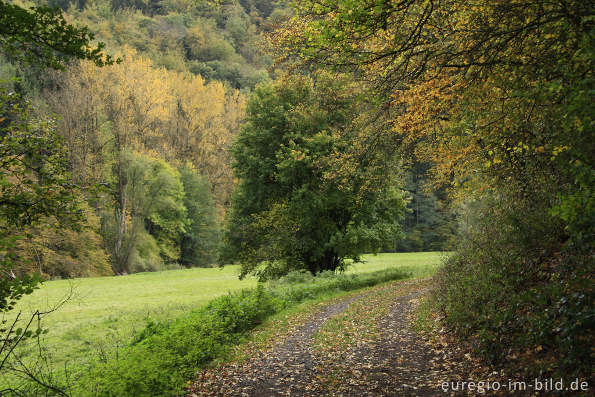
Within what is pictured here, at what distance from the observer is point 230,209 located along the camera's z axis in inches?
983

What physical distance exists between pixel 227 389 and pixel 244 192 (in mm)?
17070

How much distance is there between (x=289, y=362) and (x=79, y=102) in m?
35.4

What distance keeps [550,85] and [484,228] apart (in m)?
4.20

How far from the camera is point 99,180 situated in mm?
35406

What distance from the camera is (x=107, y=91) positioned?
3669 centimetres

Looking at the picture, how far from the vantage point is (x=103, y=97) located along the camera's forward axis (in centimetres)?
3644

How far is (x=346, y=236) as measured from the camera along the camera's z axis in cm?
1998

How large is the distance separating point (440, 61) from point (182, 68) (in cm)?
5368

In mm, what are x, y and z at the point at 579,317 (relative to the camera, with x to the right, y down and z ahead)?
(3425, 1443, 4609)

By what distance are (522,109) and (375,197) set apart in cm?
1313

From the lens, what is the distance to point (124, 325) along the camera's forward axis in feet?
51.2

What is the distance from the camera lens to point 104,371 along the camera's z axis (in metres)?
6.75

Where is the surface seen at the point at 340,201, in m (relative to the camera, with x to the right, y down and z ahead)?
(2.29, 0.14, 20.08)

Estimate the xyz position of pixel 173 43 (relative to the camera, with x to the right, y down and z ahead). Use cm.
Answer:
(-1895, -2357, 5800)

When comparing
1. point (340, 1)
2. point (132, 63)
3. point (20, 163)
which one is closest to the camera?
point (340, 1)

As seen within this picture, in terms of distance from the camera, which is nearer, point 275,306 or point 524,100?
point 524,100

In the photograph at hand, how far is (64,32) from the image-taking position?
16.0 feet

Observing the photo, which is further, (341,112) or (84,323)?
(341,112)

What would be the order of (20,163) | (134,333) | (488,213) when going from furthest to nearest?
(134,333) → (488,213) → (20,163)

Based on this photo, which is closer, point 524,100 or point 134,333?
point 524,100

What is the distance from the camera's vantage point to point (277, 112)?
71.4ft

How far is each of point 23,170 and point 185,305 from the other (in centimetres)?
1405
